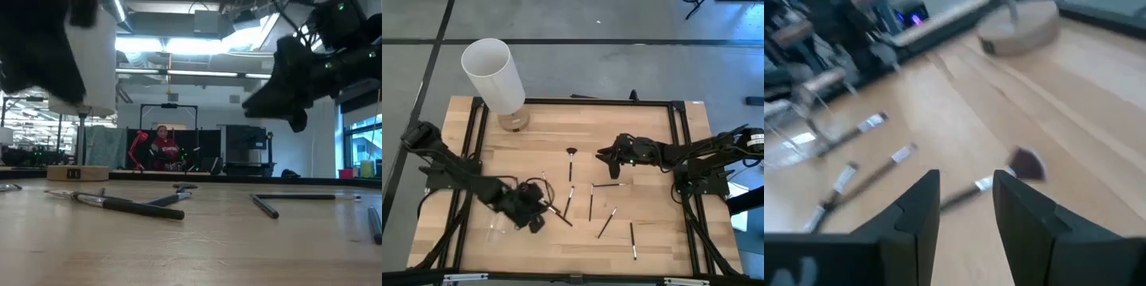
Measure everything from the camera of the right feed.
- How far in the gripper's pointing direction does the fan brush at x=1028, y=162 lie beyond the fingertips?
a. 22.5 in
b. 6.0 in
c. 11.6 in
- b
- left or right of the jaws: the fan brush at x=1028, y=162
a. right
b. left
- a
